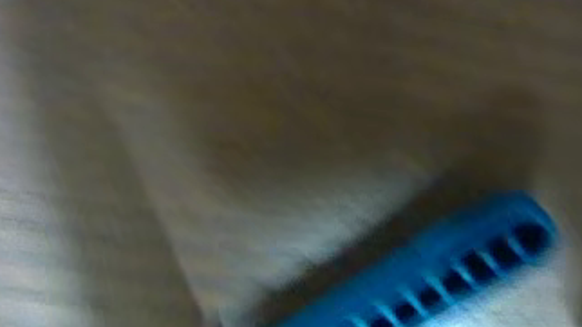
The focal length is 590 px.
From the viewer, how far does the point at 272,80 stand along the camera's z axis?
0.087 metres

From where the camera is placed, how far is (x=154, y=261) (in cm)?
9.7

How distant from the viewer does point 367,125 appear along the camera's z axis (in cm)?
8.8

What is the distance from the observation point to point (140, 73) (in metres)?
0.088

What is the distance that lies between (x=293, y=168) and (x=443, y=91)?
25 millimetres

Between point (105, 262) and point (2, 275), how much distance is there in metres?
0.016

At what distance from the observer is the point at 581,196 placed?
0.088 meters

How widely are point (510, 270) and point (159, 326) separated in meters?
0.058

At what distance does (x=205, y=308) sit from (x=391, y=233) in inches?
1.31

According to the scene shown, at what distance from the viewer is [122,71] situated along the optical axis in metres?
0.088

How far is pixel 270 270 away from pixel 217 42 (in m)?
0.036

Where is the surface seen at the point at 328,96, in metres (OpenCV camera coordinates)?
(0.006, -0.010, 0.087)

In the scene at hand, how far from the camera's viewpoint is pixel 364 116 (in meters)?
0.087

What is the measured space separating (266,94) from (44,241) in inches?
1.65

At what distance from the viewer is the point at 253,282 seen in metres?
0.097

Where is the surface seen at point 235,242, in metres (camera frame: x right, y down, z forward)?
(-0.008, 0.013, 0.095)

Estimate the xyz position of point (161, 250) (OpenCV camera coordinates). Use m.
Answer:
(-0.020, 0.014, 0.096)

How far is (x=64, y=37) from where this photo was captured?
0.088 meters
